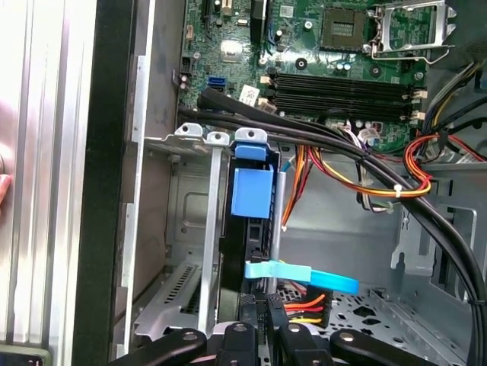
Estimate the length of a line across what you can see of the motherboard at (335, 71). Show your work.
Physical span ≈ 24.5 cm
Edges: (182, 56), (424, 80)
Apparent span = √((424 - 182)² + (80 - 56)²) = 243 px
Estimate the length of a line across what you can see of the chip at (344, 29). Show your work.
Physical span ≈ 4.1 cm
Edges: (323, 28), (364, 31)
Apparent span = √((364 - 323)² + (31 - 28)²) = 41 px
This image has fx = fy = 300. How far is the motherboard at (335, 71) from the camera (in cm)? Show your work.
Depth = focal length · physical span / apparent span = 300 · 24.5 / 243 = 30.2 cm
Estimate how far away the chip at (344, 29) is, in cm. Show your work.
Depth = focal length · physical span / apparent span = 300 · 4.1 / 41 = 30.0 cm
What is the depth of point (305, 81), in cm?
29.7
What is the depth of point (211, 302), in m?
0.17
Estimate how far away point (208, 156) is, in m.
0.32
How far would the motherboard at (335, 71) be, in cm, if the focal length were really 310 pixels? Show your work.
Depth = focal length · physical span / apparent span = 310 · 24.5 / 243 = 31.3 cm
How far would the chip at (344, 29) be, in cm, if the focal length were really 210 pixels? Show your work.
Depth = focal length · physical span / apparent span = 210 · 4.1 / 41 = 21.0 cm
